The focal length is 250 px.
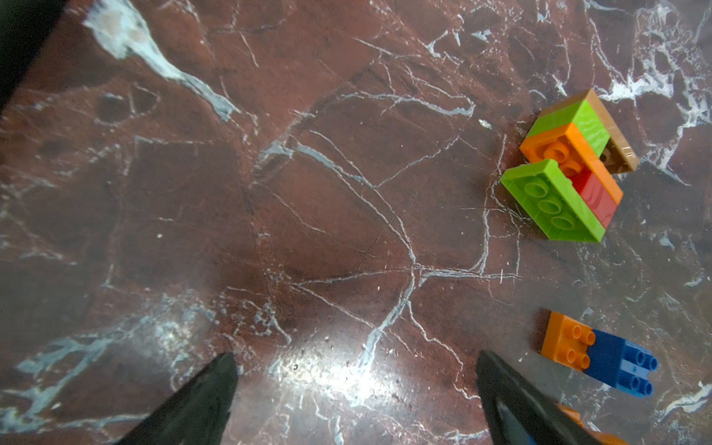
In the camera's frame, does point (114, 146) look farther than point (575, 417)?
No

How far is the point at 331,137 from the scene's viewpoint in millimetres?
138

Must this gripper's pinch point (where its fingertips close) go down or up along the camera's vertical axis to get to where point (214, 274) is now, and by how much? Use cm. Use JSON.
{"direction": "up", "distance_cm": 2.7}

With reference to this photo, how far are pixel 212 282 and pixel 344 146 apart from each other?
9.4cm

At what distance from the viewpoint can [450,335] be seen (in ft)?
0.525

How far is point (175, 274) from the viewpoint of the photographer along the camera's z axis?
115 millimetres

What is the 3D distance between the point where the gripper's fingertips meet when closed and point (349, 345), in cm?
4.7

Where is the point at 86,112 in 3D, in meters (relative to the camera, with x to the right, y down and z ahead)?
(-0.114, -0.044, 0.106)

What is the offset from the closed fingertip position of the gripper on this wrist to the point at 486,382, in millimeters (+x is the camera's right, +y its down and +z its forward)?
(46, 3, -8)

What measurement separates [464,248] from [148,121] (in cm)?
18.3

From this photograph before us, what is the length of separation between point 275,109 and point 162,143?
0.053 m

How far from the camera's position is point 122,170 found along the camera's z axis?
10.9cm

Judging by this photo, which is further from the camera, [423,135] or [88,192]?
[423,135]

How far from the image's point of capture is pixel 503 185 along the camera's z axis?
6.89 inches

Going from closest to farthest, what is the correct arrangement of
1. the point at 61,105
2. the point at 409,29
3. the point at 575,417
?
the point at 61,105 < the point at 409,29 < the point at 575,417

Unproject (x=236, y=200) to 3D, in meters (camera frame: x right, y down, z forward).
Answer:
(-0.059, -0.010, 0.123)

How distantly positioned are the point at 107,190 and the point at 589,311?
323 mm

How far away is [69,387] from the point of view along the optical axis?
10.3 cm

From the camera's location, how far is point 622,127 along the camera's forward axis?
0.217 metres

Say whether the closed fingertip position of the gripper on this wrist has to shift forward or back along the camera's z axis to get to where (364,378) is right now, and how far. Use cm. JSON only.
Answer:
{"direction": "forward", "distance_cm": 4.7}

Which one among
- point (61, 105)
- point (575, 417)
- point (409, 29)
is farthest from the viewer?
point (575, 417)

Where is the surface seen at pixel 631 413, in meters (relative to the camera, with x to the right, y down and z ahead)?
(0.243, 0.157, 0.218)

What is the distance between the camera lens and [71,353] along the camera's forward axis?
0.103m

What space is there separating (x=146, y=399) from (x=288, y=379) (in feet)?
0.202

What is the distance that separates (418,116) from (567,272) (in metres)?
0.166

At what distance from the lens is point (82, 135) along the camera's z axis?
10.5 cm

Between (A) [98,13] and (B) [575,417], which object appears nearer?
(A) [98,13]
